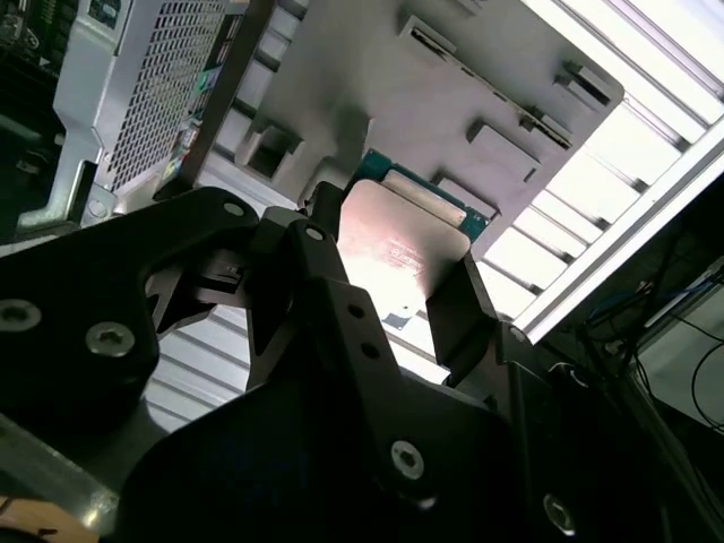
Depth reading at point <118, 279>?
0.07 m
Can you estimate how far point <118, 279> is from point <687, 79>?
0.39 m
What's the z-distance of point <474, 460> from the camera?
0.07 m
